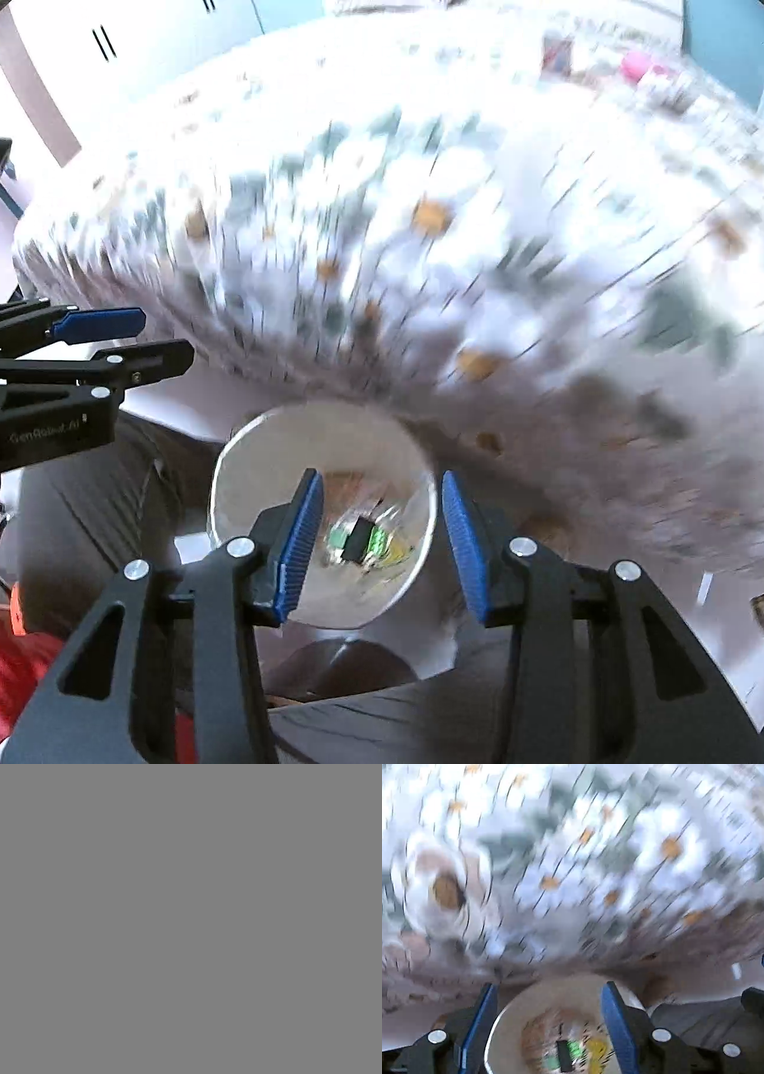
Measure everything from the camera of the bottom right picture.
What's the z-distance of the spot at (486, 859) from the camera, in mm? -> I'd say 157 mm.
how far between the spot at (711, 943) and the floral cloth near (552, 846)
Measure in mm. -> Roughly 259 mm.
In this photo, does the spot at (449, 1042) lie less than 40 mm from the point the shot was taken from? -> no
